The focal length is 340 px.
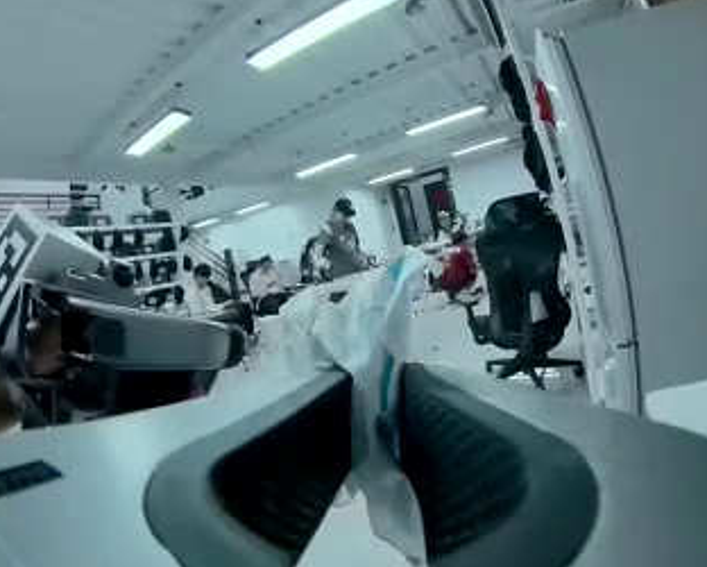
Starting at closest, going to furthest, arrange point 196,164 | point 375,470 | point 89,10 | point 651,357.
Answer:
point 375,470
point 651,357
point 89,10
point 196,164

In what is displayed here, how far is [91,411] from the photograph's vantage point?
198 mm

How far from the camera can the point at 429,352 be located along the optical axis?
10.240 ft

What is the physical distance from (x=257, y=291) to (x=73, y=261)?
4.409 m

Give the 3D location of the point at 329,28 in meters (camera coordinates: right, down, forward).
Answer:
(-0.185, -1.691, 1.876)

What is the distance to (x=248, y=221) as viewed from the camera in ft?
14.645

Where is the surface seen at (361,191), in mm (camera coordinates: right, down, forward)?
(104, -1254, 4592)

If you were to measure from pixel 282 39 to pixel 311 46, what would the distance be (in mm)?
897

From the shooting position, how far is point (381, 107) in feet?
12.699

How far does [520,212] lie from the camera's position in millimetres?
1654

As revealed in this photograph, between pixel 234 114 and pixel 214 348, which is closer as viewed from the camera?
pixel 214 348

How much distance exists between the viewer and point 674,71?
53.1 cm

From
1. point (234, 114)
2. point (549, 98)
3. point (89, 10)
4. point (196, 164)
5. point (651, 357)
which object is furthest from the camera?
point (196, 164)

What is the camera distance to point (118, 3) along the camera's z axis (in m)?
1.575

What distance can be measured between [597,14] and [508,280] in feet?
4.704

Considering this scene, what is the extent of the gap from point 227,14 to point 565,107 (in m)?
2.354

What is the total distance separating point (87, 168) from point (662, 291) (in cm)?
510.5

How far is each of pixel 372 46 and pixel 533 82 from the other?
226.4 centimetres

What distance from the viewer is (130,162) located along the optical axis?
3712 mm

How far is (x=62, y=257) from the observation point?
19.2 cm

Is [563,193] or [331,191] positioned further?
[331,191]

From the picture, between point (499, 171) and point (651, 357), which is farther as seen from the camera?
point (499, 171)

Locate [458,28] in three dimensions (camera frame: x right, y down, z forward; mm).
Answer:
(1051, -2480, 2661)
